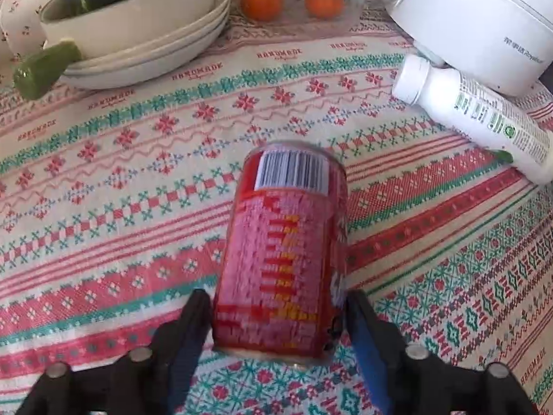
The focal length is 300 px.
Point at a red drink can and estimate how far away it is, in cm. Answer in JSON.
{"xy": [280, 293], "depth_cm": 9.7}
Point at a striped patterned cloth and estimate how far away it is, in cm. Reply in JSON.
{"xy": [69, 220], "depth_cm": 14.9}
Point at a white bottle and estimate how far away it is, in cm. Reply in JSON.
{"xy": [451, 98], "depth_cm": 19.6}
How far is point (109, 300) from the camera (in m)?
0.13
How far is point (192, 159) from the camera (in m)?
0.18
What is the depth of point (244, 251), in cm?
10.7
